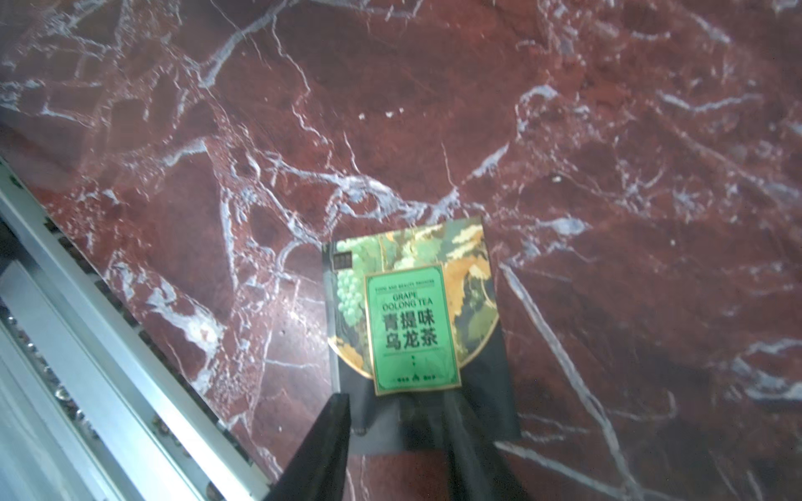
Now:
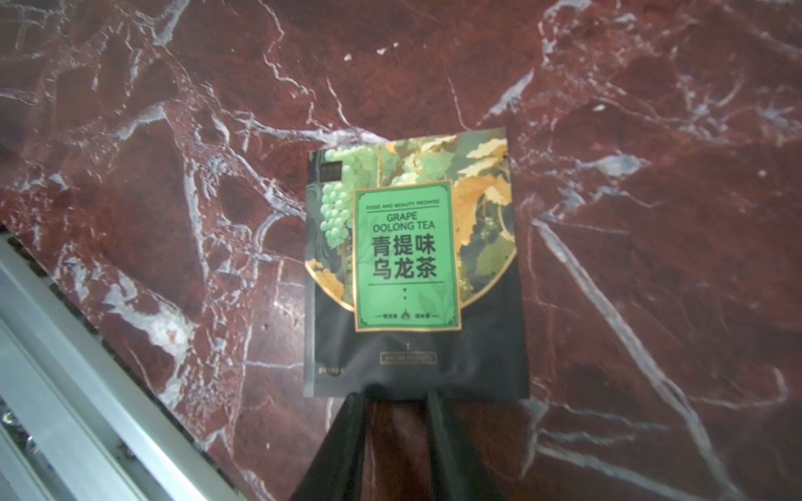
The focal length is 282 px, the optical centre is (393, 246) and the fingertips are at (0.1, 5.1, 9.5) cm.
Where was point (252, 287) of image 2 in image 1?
[273, 299]
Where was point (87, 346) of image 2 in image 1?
[129, 337]
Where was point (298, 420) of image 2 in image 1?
[306, 409]
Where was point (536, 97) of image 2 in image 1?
[509, 166]
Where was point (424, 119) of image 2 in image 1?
[420, 174]
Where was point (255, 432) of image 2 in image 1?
[270, 417]
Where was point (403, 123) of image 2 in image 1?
[403, 176]
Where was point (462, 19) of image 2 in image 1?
[456, 95]
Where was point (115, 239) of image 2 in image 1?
[158, 250]
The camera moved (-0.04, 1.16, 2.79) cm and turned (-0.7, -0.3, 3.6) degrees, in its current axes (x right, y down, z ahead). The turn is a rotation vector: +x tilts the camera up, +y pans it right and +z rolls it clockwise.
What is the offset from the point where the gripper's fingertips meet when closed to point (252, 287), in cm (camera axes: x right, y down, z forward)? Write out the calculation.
Same point in image 1: (273, 299)
Lens distortion: small
Without the rotation = (273, 299) rotated by (0.7, 0.3, -3.6) degrees = (278, 303)
Parallax in x = 278 - 252 = 26 px
Pixels from centre = 278 - 393 = -115 px
Depth = (focal length * move right - pixels from centre * move ahead) / parallax = (282 * (-0.04) - (-115) * 2.79) / 26 = (-11.28 - (-320.85)) / 26 = 309.57 / 26 = 11.9 cm
Right of the camera = (x - centre x) * depth / focal length = (252 - 393) * 11.9 / 282 = -6.0 cm
Down from the camera = (y - centre y) * depth / focal length = (287 - 246) * 11.9 / 282 = 1.7 cm
Offset = (right, down, depth) - fingertips = (-6.0, 1.7, 11.9) - (0.1, 5.1, 9.5) = (-6.1, -3.4, 2.4) cm
Between the fingers? no
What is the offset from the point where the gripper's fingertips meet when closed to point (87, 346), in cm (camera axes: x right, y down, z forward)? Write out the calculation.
Same point in image 1: (129, 337)
Lens distortion: small
Without the rotation = (129, 337) rotated by (0.7, 0.3, -3.6) degrees = (139, 349)
Parallax in x = 139 - 87 = 52 px
Pixels from centre = 139 - 393 = -254 px
Depth = (focal length * move right - pixels from centre * move ahead) / parallax = (282 * (-0.04) - (-254) * 2.79) / 52 = (-11.28 - (-708.66)) / 52 = 697.38 / 52 = 13.4 cm
Right of the camera ≈ -14.6 cm
Down from the camera ≈ 4.5 cm
Offset = (right, down, depth) - fingertips = (-14.6, 4.5, 13.4) - (0.1, 5.1, 9.5) = (-14.7, -0.6, 3.9) cm
Between the fingers? no
